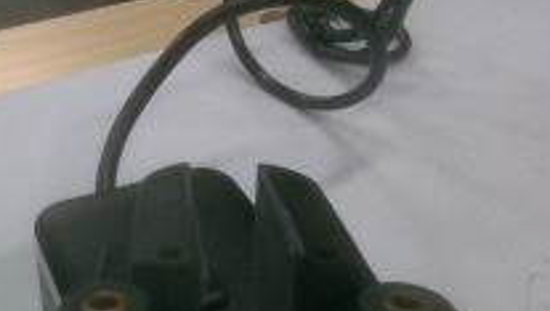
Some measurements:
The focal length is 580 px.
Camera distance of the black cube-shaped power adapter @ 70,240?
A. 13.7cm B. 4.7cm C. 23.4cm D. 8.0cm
A

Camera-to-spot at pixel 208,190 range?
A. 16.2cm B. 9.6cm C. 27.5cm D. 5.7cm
A

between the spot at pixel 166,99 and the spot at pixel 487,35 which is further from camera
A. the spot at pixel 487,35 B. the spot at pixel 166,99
A

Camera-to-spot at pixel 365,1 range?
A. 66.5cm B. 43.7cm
B

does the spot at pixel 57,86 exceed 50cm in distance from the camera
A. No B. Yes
A

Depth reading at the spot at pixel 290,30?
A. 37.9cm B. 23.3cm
A

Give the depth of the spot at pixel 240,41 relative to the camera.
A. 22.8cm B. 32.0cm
B

